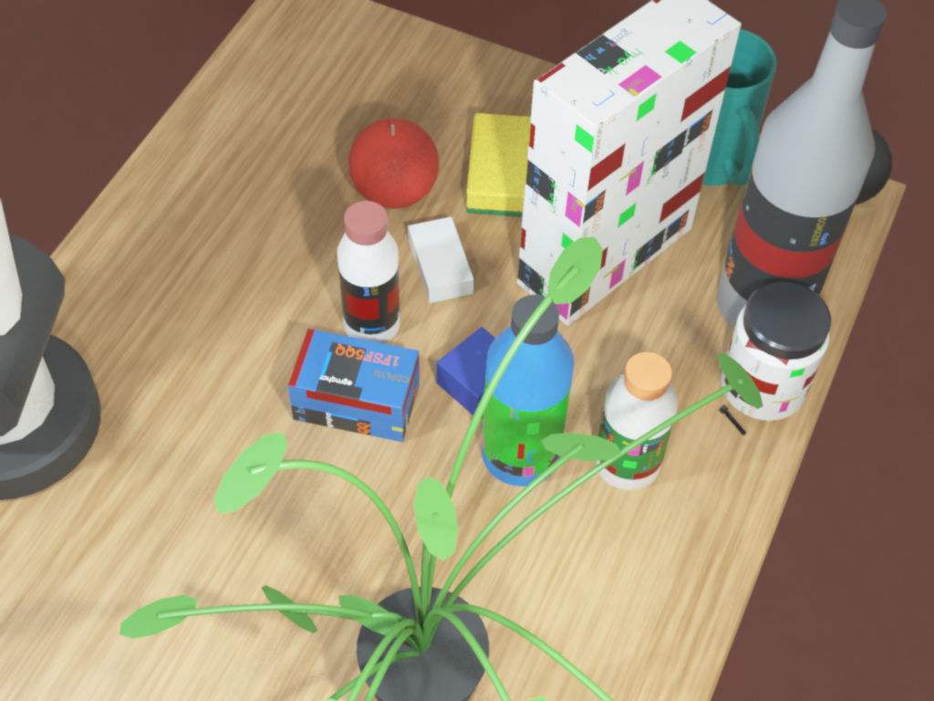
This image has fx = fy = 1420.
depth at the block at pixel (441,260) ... 110.5cm
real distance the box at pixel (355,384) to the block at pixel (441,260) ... 15.0cm
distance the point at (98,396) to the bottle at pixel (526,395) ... 33.1cm
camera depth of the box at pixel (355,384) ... 100.4cm
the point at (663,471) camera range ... 102.6cm
